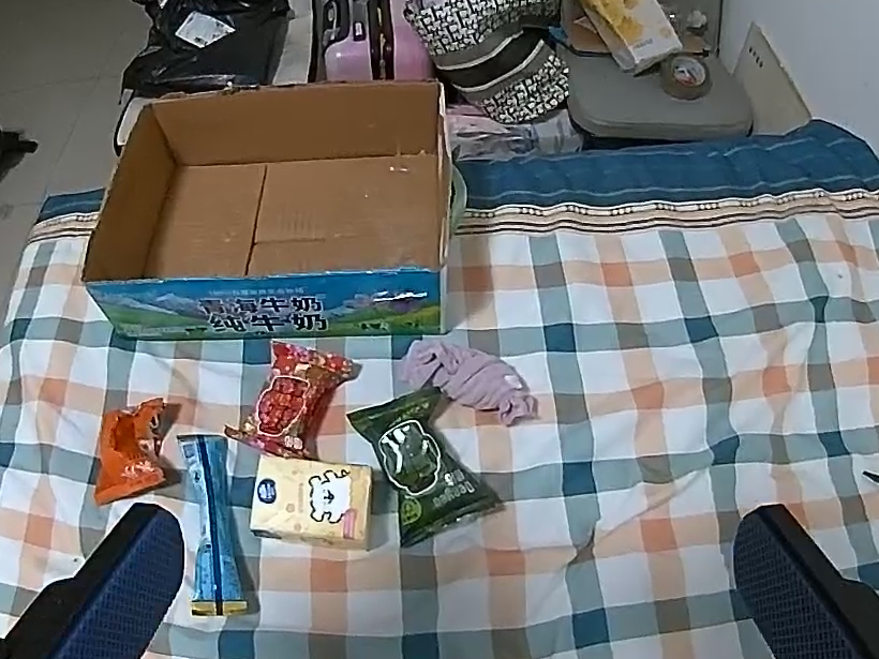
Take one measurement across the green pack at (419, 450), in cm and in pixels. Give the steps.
Physical span ≈ 11.5 cm
Edges: (396, 397), (451, 523)
Span in pixels = √((451 - 396)² + (523 - 397)²) = 137 px
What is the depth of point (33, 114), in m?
1.888
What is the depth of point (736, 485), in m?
0.536
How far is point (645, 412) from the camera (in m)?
0.566
